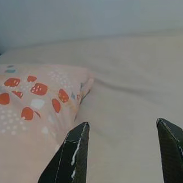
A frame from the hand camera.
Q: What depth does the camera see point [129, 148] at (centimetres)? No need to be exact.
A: 46 centimetres
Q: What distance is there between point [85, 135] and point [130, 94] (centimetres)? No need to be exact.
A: 52 centimetres
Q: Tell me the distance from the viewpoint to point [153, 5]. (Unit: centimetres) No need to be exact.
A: 85 centimetres
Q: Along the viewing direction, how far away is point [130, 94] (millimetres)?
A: 610 millimetres
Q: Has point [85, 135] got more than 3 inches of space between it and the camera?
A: Yes
